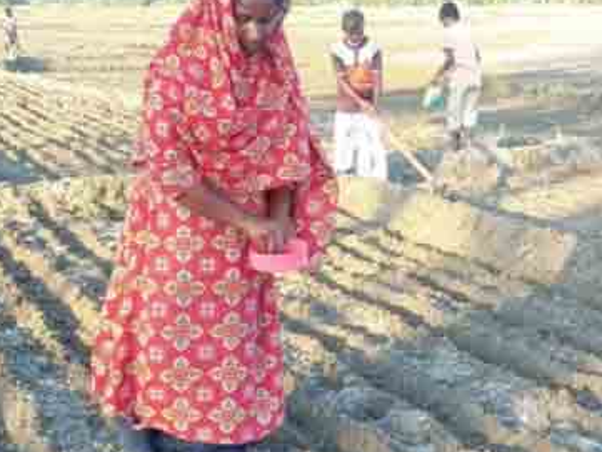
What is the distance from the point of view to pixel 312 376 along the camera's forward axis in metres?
3.80

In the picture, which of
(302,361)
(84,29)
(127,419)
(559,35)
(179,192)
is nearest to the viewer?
(179,192)

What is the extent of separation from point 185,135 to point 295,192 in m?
0.39

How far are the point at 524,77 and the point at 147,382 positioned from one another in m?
16.3

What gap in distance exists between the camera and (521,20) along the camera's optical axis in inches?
1579

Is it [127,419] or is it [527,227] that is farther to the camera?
[527,227]

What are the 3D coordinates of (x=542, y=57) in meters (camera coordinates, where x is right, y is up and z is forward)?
(5.37, 3.78, 21.94)

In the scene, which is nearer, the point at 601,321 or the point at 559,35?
the point at 601,321

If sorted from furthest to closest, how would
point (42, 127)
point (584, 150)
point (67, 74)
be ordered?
1. point (67, 74)
2. point (42, 127)
3. point (584, 150)

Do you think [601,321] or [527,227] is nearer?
[601,321]

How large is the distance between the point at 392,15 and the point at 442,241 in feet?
156

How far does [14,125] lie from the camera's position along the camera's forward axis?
1077cm

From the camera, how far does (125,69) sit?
21.1m

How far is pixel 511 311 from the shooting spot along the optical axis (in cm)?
467

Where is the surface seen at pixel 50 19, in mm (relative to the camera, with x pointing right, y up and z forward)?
(-14319, 11893, 52915)

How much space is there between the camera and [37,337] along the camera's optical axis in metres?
4.06

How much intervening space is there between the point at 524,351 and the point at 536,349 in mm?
108

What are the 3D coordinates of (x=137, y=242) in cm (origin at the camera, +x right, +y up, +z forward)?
(-45, -5, 257)

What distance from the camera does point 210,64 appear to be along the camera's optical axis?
2.34 metres

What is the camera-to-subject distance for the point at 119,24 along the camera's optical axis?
1779 inches

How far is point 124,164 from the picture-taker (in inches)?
335

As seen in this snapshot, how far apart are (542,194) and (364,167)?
137cm

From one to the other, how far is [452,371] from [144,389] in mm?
1700
